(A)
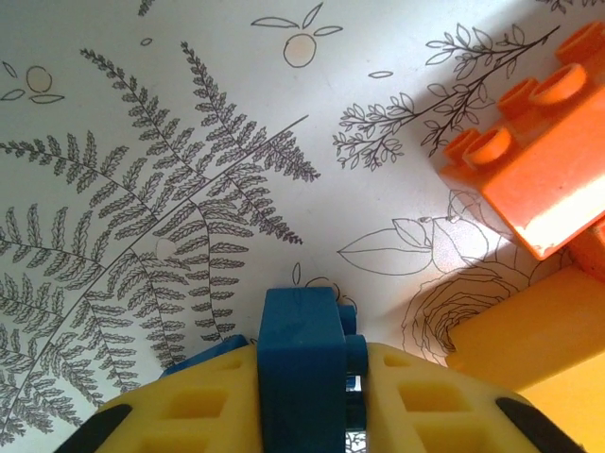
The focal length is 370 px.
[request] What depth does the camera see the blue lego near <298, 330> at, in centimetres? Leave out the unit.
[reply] 8.5
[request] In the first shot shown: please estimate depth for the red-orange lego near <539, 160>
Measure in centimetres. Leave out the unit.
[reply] 6.5
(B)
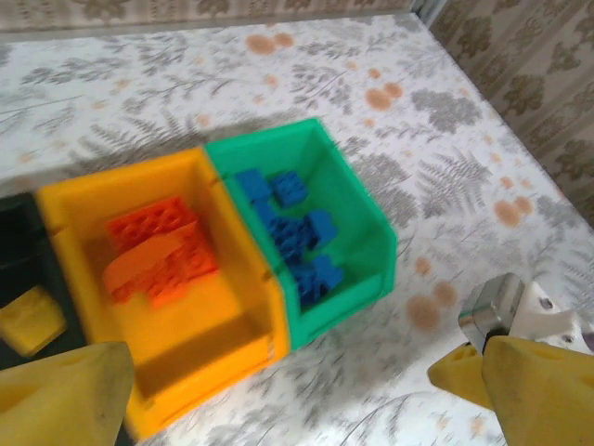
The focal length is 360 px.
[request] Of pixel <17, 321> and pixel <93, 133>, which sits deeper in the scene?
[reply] pixel <93, 133>
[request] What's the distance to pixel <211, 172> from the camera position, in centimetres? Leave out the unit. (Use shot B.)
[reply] 29.2
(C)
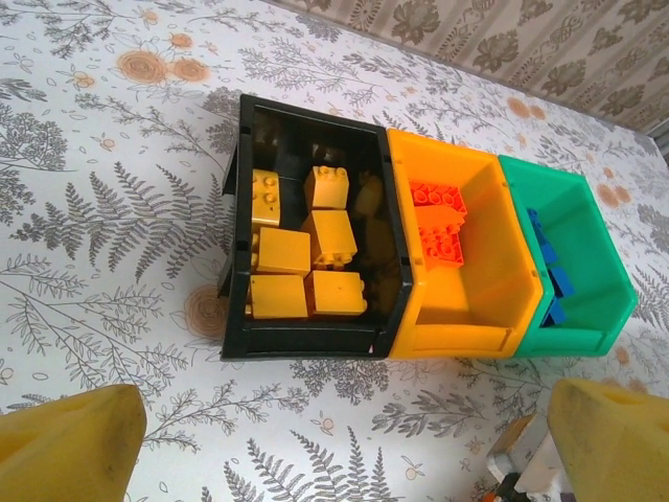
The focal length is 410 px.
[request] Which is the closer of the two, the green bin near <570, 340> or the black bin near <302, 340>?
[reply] black bin
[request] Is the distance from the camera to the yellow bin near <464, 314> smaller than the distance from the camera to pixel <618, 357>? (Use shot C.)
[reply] Yep
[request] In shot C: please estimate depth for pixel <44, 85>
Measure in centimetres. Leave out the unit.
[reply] 32.2
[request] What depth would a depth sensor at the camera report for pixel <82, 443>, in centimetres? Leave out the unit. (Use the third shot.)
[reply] 7.3
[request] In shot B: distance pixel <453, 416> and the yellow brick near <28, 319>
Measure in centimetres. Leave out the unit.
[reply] 36.6
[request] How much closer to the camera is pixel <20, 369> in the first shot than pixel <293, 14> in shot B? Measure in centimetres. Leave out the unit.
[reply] 44.7
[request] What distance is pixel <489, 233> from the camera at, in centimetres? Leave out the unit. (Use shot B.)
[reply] 46.3
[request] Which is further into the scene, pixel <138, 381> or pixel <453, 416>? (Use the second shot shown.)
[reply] pixel <453, 416>
